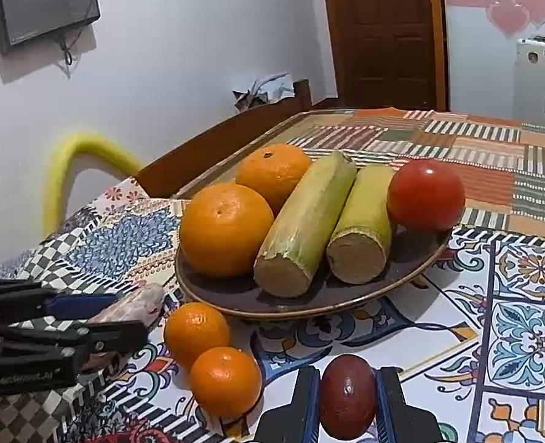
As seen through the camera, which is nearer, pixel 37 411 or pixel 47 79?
pixel 37 411

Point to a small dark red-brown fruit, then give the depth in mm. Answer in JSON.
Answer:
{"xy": [347, 396], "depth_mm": 99}

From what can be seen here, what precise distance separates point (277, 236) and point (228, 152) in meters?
0.943

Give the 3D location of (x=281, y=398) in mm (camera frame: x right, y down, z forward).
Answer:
(2, 84, 169)

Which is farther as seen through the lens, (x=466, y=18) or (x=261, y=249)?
(x=466, y=18)

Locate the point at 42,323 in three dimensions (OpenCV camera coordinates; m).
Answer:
(-0.203, 0.076, 0.279)

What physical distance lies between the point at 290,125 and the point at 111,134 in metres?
0.726

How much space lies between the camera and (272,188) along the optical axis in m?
0.279

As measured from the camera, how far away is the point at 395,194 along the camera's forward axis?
0.724 ft

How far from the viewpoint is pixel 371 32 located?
244.7cm

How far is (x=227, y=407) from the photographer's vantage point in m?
0.153

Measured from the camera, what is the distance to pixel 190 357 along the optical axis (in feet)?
0.587

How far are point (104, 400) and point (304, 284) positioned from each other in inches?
5.42

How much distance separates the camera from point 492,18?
1514 millimetres

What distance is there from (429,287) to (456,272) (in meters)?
0.025

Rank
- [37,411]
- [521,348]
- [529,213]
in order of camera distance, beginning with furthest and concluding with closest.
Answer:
[529,213] > [37,411] > [521,348]

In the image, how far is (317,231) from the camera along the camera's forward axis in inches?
8.61

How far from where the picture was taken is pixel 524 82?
1.305 metres
